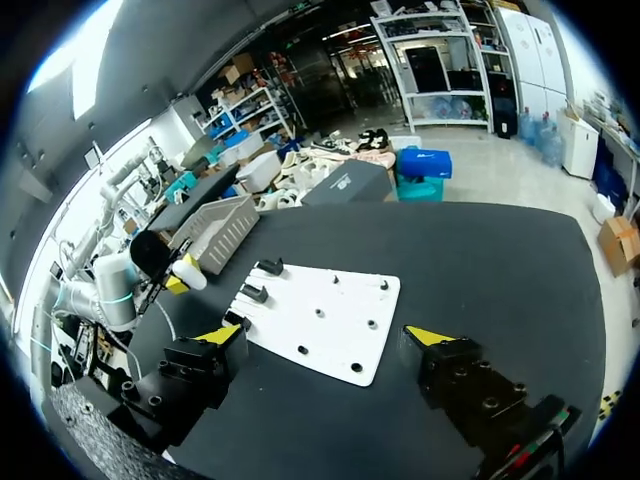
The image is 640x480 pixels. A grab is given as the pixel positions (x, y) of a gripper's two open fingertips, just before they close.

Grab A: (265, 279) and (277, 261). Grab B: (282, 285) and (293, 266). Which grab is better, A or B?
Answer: A

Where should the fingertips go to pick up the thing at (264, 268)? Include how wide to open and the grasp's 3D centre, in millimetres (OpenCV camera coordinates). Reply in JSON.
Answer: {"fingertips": [[260, 281], [286, 260]], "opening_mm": 65, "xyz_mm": [-97, 38, 392]}

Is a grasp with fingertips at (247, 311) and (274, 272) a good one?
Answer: No

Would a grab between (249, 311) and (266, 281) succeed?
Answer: Yes

